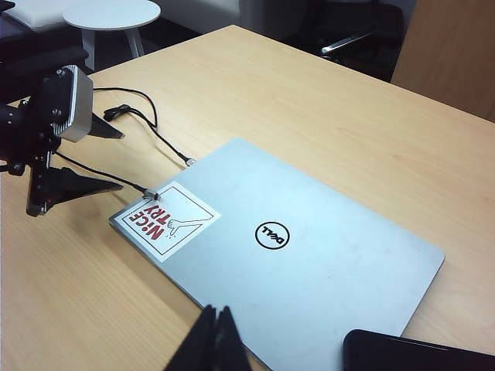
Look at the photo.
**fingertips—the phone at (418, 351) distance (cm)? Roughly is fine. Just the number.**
29

